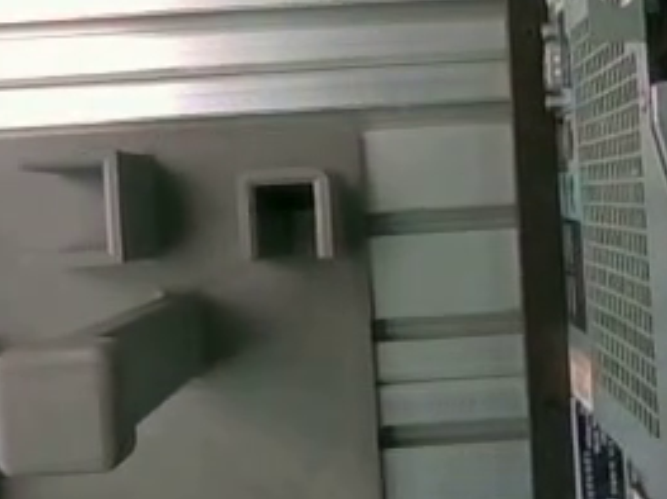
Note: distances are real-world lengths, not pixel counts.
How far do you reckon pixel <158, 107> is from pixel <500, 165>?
130 millimeters
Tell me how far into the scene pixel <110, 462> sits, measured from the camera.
241 millimeters
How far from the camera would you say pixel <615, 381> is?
281 millimeters
